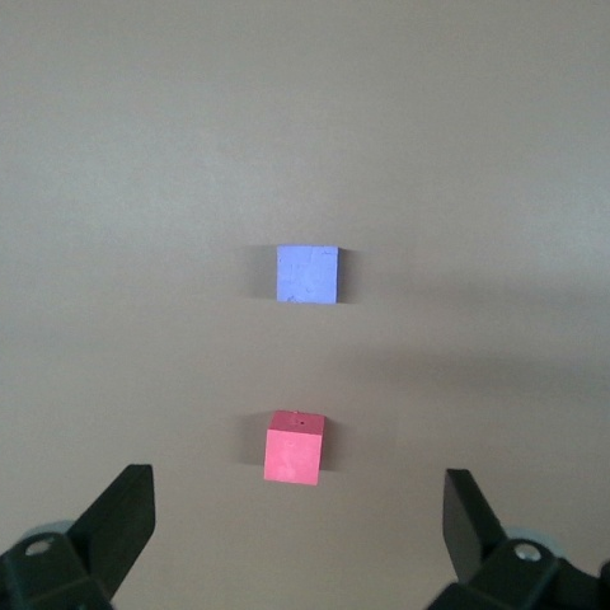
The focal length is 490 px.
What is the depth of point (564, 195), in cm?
54.7
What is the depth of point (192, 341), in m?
0.58
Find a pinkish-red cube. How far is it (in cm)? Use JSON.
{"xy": [294, 450], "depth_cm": 53.6}
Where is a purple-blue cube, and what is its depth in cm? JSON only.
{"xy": [308, 272], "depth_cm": 50.7}
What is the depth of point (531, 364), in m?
0.58
